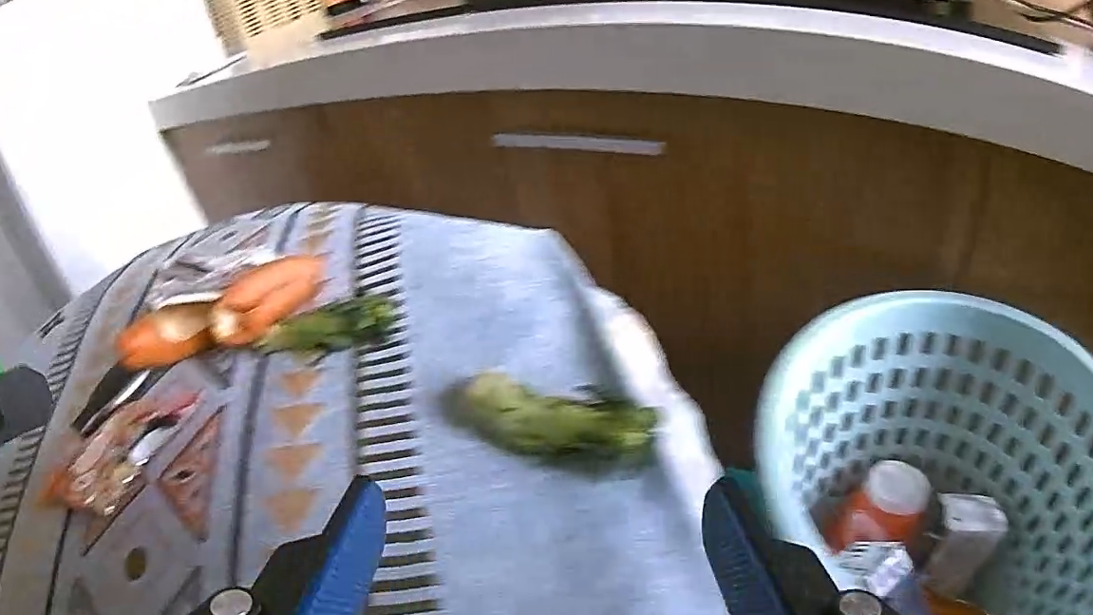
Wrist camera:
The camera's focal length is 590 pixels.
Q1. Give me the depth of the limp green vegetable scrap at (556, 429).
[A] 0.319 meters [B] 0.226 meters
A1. B

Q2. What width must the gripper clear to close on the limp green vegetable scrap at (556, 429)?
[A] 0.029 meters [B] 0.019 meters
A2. A

